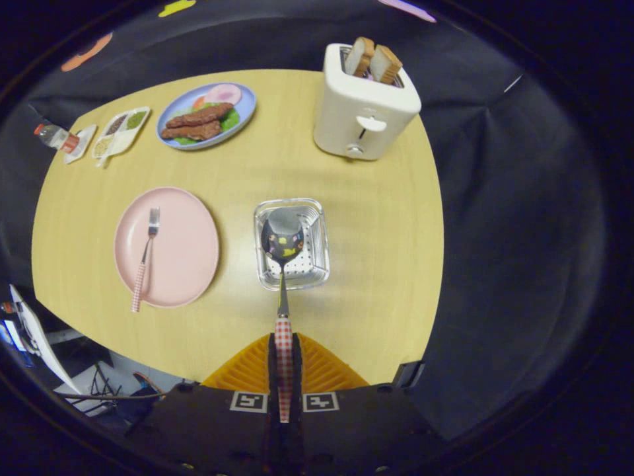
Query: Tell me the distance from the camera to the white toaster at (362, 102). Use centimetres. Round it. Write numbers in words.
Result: eighteen centimetres
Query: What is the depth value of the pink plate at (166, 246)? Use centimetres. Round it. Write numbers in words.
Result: twenty-seven centimetres
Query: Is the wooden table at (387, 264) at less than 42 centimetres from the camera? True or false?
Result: true
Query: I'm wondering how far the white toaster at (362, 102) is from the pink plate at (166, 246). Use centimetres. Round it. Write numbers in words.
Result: thirty-five centimetres
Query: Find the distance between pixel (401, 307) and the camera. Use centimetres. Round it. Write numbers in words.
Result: thirty-one centimetres
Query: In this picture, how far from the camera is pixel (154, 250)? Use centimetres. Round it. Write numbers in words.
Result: twenty-seven centimetres
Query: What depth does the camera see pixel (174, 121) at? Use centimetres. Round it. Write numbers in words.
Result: twenty-six centimetres
